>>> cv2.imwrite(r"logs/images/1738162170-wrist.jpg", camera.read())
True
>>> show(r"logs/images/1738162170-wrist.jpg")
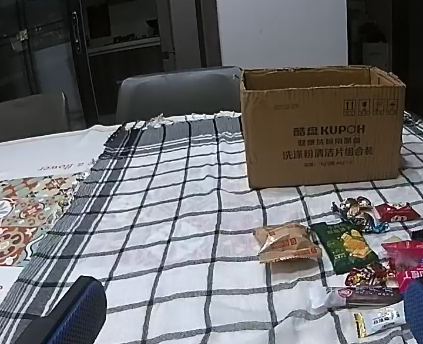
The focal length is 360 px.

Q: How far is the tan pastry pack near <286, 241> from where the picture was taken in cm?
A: 36.3 cm
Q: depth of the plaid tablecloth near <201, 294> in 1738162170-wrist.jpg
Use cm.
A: 35.4 cm
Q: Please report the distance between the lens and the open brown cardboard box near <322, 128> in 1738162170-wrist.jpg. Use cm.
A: 48.0 cm
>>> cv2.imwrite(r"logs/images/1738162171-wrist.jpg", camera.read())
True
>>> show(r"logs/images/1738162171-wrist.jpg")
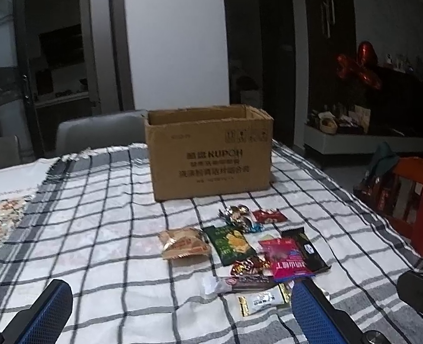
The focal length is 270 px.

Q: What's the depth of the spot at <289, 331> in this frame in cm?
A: 23.7 cm
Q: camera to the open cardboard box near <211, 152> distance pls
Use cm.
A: 48.1 cm
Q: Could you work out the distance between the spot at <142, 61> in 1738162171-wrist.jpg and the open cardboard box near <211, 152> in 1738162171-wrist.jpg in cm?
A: 123.2 cm
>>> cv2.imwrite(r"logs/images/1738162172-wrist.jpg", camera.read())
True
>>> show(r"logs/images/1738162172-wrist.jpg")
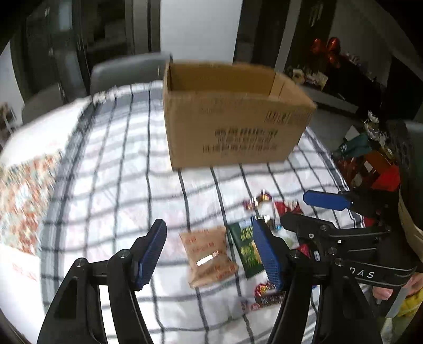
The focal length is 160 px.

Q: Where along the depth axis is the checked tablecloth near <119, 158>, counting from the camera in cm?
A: 29.7 cm
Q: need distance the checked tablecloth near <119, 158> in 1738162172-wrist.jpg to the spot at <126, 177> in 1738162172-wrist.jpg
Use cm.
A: 5.8 cm
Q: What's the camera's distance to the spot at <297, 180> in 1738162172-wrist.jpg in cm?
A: 30.5 cm
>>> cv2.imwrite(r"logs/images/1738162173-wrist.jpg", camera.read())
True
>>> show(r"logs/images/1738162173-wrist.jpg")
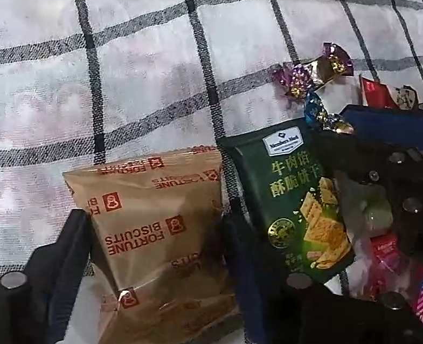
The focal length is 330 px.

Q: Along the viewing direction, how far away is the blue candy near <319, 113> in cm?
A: 15.9 cm
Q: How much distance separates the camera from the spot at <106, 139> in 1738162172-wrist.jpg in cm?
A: 32.9 cm
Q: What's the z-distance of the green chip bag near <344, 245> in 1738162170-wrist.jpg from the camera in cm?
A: 37.3 cm
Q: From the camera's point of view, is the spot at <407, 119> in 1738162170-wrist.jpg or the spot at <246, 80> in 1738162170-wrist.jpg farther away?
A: The spot at <407, 119> in 1738162170-wrist.jpg
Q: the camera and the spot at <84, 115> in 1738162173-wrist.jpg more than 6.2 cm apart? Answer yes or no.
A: Yes
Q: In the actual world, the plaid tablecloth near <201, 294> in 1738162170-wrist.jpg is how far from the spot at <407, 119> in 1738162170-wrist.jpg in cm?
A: 65.3 cm
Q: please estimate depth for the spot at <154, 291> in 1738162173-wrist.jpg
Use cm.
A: 10.6 cm
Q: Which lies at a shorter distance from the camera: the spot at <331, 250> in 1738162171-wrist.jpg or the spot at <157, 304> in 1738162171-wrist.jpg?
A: The spot at <157, 304> in 1738162171-wrist.jpg
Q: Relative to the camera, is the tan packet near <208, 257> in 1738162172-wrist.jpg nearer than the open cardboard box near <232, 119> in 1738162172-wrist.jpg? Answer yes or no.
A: Yes
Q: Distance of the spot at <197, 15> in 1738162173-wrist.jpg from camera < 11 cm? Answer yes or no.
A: No
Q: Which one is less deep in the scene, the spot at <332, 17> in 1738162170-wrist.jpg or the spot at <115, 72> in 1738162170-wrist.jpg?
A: The spot at <332, 17> in 1738162170-wrist.jpg
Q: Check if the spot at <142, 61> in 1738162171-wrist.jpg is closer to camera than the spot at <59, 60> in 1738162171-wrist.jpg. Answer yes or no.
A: Yes
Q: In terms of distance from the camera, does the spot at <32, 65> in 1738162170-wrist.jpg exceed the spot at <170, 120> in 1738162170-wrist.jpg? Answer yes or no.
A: Yes
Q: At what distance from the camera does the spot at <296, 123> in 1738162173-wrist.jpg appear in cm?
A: 15.9 cm
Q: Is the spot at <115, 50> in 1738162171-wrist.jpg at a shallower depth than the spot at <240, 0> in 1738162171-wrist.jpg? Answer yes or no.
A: Yes
